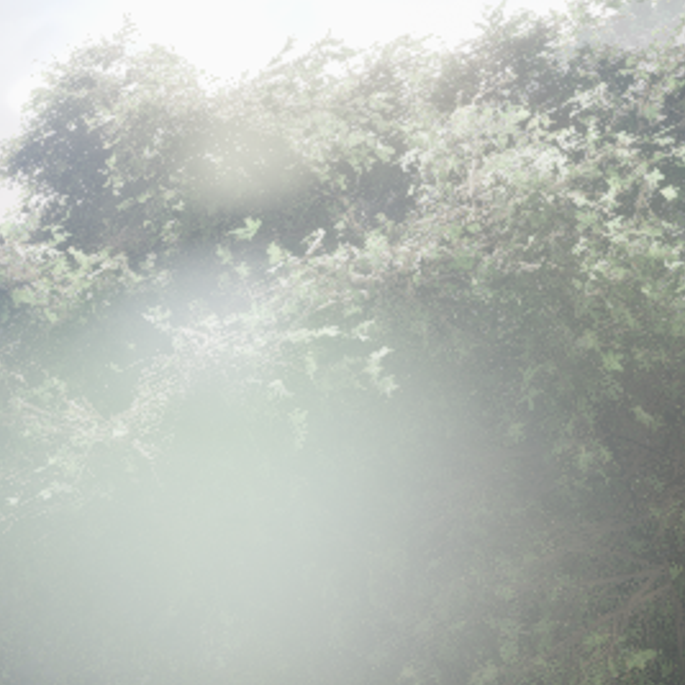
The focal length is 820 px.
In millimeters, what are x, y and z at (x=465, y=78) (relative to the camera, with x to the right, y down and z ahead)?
(933, -2083, 6317)

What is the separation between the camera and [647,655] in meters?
2.15

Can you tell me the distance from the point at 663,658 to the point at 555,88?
3.80 metres

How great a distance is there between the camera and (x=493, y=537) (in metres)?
2.79

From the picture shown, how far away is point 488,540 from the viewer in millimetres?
2805

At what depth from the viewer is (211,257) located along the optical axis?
4.59 meters

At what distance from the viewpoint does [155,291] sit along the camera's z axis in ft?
12.7

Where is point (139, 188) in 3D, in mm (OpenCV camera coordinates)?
(-2091, -1607, 8079)

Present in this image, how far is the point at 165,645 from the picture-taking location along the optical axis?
3.25 metres

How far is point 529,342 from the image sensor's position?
8.12 ft

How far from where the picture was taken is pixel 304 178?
17.0ft

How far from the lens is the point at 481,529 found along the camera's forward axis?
111 inches

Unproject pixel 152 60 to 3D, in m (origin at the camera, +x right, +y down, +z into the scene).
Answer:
(-2.16, -3.24, 8.79)
